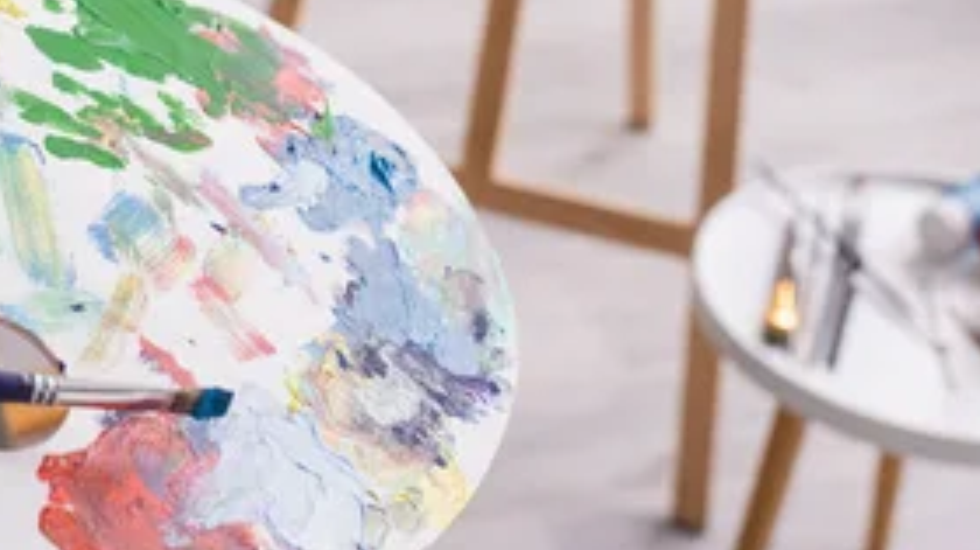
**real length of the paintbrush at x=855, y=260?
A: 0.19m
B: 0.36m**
A

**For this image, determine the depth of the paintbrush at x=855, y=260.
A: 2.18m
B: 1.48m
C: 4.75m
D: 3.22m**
A

